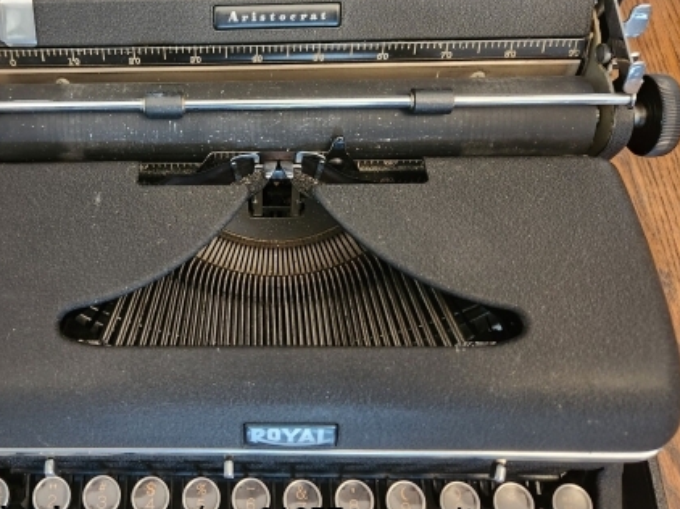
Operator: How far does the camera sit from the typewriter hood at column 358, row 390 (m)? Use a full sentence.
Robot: Measured from the camera, the typewriter hood at column 358, row 390 is 0.493 m away.
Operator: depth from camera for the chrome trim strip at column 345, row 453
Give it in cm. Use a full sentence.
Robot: The chrome trim strip at column 345, row 453 sits 50.6 cm from the camera.
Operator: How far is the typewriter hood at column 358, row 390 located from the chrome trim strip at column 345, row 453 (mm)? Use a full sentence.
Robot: The vector from the typewriter hood at column 358, row 390 to the chrome trim strip at column 345, row 453 has a length of 29 mm.
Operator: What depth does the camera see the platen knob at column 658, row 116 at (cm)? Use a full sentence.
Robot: The camera is separated from the platen knob at column 658, row 116 by 53.0 cm.
